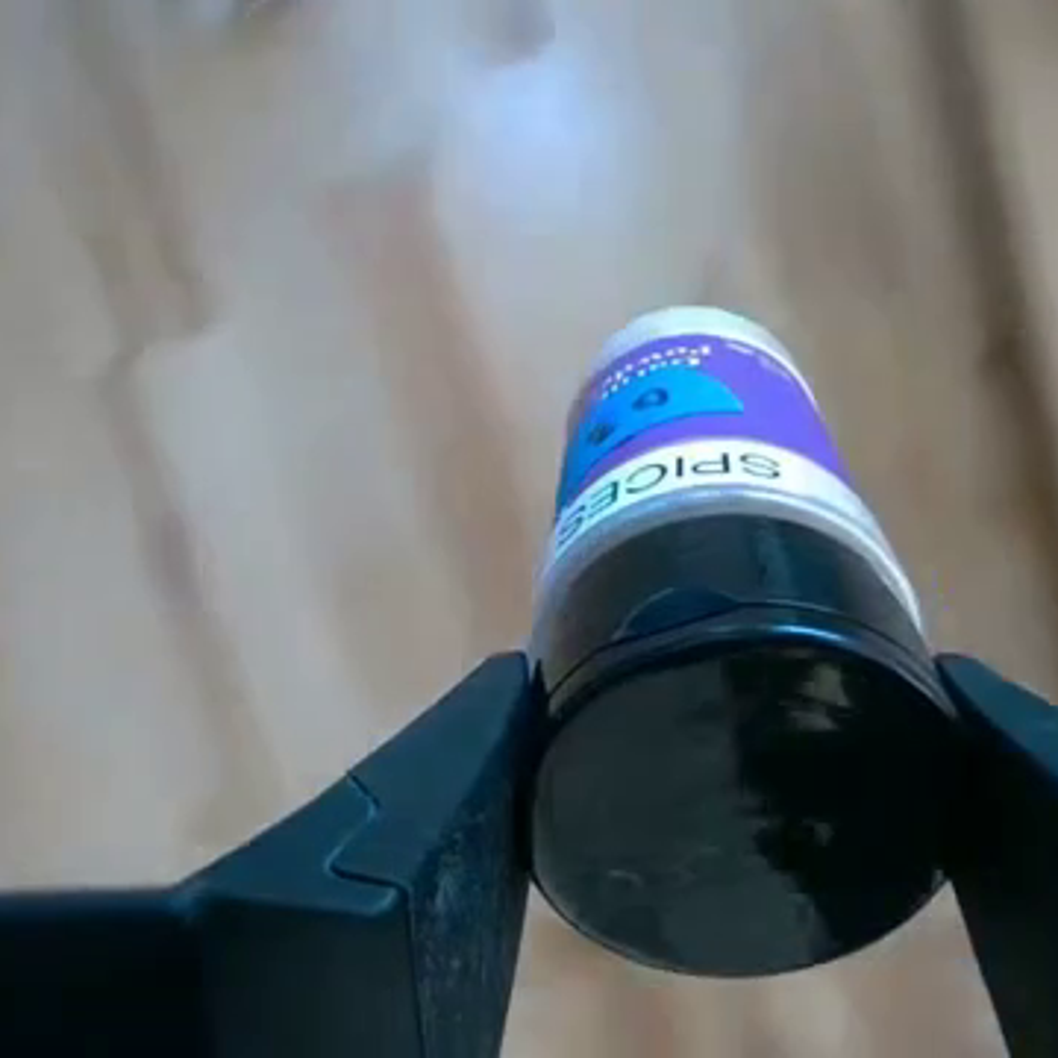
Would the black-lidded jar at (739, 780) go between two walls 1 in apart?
Nope.
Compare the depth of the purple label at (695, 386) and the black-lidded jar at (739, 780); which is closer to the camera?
The black-lidded jar.
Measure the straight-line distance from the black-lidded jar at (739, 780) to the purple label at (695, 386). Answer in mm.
56 mm.
